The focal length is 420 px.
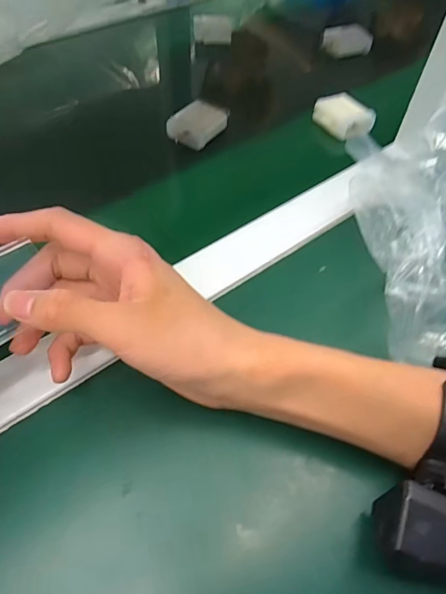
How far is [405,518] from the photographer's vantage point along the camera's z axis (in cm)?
18.1

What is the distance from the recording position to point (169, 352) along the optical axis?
0.645 ft

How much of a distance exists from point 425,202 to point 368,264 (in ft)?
0.178

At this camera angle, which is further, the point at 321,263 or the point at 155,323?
the point at 321,263

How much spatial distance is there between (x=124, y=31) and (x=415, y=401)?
62.8 cm

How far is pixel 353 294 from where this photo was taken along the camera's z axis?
29.5 cm

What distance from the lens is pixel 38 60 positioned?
0.515 meters

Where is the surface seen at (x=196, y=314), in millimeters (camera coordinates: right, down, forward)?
(-13, 9, 207)

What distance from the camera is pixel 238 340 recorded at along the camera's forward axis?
8.12 inches

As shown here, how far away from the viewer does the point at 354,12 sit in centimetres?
81.0

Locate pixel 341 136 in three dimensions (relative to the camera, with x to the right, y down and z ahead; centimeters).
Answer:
(11.7, -15.9, 41.2)

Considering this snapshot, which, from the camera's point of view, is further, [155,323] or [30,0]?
[30,0]

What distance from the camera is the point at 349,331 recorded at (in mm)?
290

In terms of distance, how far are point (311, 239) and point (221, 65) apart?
3.474 feet

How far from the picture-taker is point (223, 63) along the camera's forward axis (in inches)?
46.56

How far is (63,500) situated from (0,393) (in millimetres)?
72

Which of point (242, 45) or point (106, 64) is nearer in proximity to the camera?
point (106, 64)

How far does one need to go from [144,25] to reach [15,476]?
65.3cm

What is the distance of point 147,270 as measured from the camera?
21.0cm

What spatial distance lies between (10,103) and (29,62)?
0.055 meters

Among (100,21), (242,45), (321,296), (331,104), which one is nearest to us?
(321,296)

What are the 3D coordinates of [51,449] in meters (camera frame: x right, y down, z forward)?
(-0.101, 0.090, 0.245)

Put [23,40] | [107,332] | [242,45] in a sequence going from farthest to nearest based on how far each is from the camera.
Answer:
[242,45] > [23,40] > [107,332]
